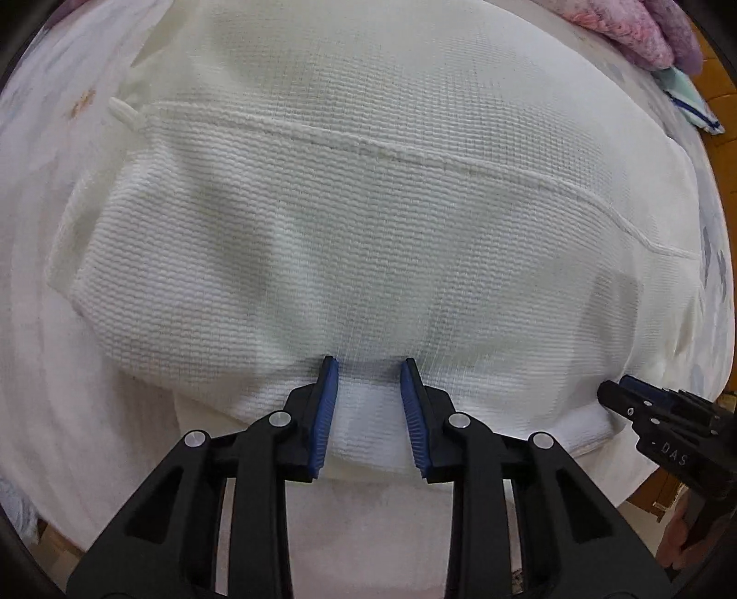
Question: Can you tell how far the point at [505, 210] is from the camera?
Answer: ~103mm

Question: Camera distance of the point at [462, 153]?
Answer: ~97mm

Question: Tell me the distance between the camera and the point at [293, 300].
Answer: ~104mm

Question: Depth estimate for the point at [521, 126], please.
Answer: ~93mm

